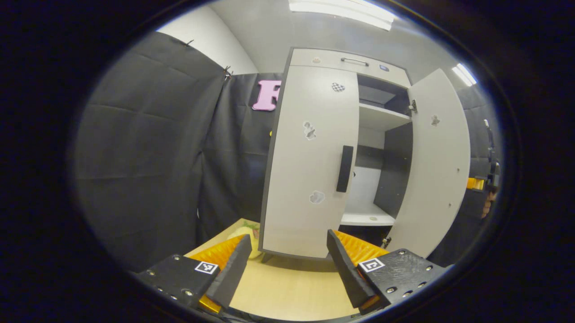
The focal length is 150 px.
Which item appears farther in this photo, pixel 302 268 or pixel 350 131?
pixel 302 268

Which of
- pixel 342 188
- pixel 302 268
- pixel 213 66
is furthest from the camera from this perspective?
pixel 213 66

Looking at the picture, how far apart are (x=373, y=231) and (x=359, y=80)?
785 mm

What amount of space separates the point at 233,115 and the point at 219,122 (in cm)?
12.3

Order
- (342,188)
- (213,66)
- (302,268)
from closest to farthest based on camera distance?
(342,188) < (302,268) < (213,66)

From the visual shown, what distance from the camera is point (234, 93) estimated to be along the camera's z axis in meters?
1.004

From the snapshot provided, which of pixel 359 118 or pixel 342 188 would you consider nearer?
pixel 342 188

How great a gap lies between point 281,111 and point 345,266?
480 millimetres

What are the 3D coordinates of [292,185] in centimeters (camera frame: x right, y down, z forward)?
(1.8, 7.5, 45.7)

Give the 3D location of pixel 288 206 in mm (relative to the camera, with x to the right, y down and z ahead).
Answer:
(6, 160, 463)

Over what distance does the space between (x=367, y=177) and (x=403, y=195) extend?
0.939 feet

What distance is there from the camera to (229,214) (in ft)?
3.304

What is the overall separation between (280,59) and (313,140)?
2466mm

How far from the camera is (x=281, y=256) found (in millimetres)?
588

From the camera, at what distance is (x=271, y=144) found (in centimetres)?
46.1

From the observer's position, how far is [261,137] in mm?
979

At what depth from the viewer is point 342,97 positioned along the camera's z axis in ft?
1.360

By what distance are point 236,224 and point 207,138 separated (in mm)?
766

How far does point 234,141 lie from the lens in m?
0.989

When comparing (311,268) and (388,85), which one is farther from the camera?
(311,268)

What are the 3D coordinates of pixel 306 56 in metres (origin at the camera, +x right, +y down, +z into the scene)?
(0.081, -0.513, 0.432)

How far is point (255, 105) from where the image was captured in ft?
3.261

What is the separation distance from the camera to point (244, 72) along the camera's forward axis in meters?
1.798
